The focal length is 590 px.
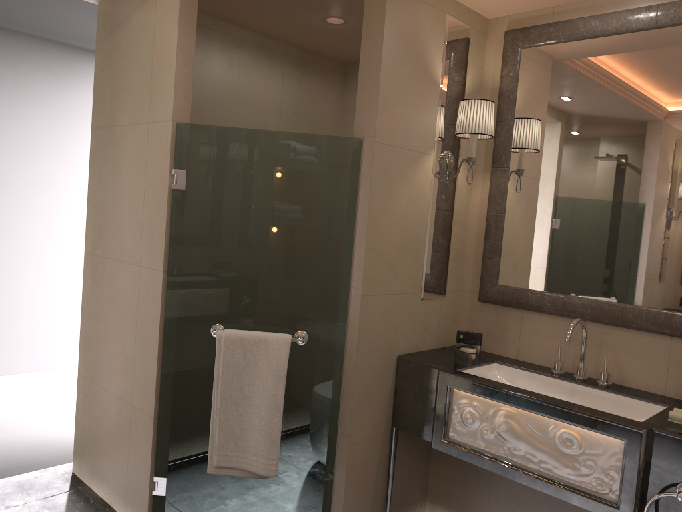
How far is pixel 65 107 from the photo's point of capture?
4768 millimetres

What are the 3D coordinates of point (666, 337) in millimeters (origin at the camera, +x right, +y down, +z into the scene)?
(1303, 324, 2365)

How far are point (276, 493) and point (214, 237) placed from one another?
94.9 inches

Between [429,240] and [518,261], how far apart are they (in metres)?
0.44

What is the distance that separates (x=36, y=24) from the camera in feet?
13.9

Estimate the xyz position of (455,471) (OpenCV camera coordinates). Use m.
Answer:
(0.56, 1.05, 2.87)

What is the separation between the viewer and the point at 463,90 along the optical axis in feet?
9.32

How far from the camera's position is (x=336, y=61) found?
3.95 m

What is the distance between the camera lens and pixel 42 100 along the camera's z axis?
15.2 ft

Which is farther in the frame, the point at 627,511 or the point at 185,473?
the point at 185,473

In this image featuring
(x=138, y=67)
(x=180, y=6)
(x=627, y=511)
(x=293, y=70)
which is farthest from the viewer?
(x=293, y=70)

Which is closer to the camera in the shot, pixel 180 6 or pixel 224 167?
pixel 180 6

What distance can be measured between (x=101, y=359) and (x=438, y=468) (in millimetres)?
1749

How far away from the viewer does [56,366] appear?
4.93m

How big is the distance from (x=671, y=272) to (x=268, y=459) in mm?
1780

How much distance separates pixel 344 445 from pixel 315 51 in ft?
8.09

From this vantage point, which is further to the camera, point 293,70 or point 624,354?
point 293,70

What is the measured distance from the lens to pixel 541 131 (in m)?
2.72

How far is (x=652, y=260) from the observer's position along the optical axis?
239 centimetres

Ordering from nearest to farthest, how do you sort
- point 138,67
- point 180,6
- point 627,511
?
1. point 627,511
2. point 180,6
3. point 138,67

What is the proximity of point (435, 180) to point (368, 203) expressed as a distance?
0.47 metres

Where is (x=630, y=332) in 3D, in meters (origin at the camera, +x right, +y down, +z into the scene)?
(1.20, 0.32, 2.46)

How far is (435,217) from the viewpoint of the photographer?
9.12ft
